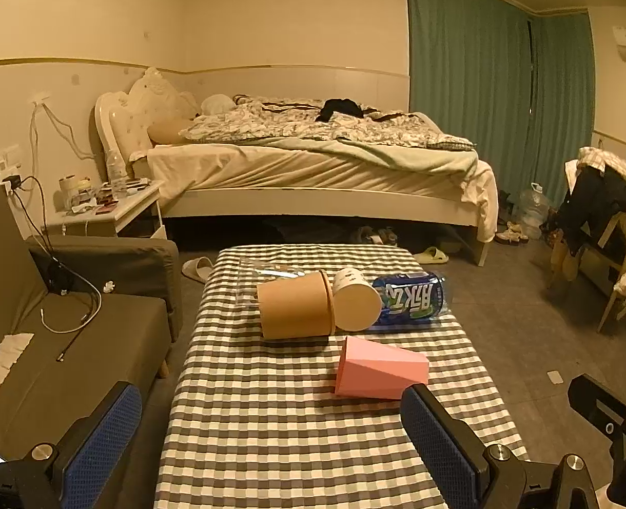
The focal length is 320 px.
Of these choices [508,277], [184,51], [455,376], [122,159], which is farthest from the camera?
[184,51]

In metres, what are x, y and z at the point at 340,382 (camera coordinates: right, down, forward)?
(0.031, 0.128, 0.301)

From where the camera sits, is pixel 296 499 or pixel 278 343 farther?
pixel 278 343

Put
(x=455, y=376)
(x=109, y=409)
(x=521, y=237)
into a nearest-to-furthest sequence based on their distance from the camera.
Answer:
1. (x=109, y=409)
2. (x=455, y=376)
3. (x=521, y=237)

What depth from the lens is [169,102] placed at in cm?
195.3

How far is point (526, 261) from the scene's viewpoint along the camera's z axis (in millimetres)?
1911

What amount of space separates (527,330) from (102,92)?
2.48 metres

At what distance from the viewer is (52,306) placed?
0.71 m

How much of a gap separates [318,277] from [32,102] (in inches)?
51.89

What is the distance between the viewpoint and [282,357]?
37.3 centimetres

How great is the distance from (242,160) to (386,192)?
71.3 centimetres

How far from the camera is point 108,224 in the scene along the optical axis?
0.95 metres

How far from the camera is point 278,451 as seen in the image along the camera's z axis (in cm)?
25.9

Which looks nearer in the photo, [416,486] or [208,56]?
[416,486]

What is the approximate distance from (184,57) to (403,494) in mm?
3274

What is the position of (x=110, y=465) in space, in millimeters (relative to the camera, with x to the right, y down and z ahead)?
(-60, 63, 65)

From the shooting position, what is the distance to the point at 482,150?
2.98m

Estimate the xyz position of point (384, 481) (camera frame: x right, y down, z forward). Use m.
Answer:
(0.075, 0.206, 0.234)

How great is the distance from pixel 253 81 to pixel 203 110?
0.96m

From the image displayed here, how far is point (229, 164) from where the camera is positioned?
57.33 inches

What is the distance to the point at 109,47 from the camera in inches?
48.92

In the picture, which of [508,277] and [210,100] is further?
[210,100]

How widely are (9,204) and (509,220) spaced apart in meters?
3.37
